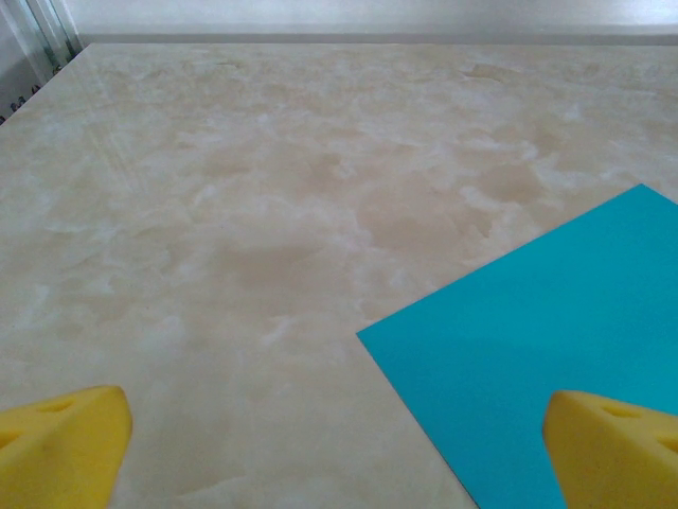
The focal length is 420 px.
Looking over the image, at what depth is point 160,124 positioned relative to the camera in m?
0.300

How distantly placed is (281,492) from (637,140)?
300 mm

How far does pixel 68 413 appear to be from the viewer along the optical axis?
77 millimetres

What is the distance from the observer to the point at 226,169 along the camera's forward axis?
0.862 ft

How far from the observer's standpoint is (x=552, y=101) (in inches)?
12.11

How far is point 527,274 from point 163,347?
0.171 m

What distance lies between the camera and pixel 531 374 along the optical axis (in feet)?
0.544

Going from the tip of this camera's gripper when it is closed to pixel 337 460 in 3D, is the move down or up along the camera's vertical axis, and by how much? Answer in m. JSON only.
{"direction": "down", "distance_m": 0.037}

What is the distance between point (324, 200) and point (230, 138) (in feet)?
0.307

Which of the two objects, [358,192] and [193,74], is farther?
[193,74]

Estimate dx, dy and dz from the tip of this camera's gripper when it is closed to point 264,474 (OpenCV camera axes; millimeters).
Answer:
(-24, 41, 51)

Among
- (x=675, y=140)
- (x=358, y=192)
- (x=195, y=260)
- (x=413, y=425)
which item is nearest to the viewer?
(x=413, y=425)

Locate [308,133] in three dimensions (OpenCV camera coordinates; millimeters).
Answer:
(-16, -86, 287)

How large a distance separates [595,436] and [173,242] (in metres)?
0.201

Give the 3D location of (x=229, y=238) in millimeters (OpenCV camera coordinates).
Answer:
(-55, -11, 222)

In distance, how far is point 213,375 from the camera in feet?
0.557

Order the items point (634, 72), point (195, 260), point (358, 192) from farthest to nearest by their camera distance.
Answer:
1. point (634, 72)
2. point (358, 192)
3. point (195, 260)

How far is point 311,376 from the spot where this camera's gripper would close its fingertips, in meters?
0.076

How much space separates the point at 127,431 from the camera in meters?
0.095

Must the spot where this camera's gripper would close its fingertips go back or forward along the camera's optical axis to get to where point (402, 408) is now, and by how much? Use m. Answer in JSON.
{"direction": "forward", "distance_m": 0.065}

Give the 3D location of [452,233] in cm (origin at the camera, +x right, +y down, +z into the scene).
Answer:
(6.4, -1.3, 22.0)

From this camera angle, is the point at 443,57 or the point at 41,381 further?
the point at 443,57

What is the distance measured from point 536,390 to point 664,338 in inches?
2.57

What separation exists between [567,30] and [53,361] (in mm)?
481

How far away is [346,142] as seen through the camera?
27.8cm

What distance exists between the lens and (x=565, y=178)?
0.812ft

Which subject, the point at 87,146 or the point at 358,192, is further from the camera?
the point at 87,146
